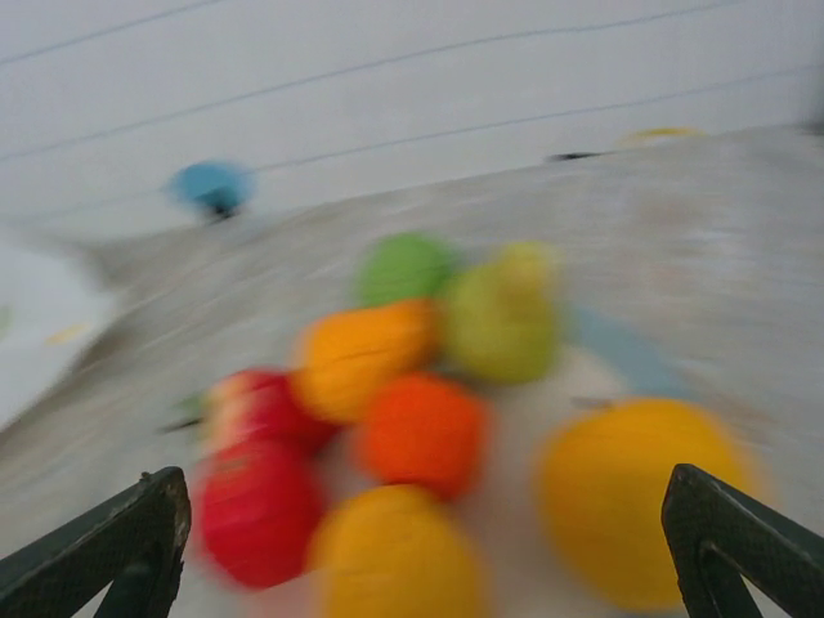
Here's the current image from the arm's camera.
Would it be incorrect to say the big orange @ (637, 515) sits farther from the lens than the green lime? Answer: yes
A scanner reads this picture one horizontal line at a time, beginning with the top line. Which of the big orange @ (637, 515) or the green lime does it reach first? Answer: the green lime
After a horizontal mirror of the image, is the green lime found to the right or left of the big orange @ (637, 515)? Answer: right
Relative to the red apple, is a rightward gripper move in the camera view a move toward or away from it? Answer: away from
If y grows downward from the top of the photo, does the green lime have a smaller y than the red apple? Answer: yes
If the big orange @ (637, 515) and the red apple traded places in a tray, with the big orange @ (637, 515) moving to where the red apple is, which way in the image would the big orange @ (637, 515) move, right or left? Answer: left
